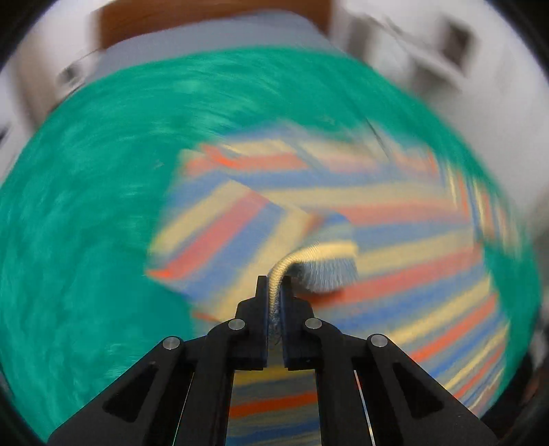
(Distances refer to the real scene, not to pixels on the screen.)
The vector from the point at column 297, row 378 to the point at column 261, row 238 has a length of 0.121 m.
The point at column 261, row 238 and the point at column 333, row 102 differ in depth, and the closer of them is the point at column 261, row 238.
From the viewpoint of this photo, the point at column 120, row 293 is 0.149 m away.
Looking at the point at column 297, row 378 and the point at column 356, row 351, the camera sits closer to the point at column 356, row 351.
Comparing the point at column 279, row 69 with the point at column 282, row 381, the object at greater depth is the point at column 279, row 69.
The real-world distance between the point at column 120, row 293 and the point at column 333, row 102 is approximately 0.442 m.
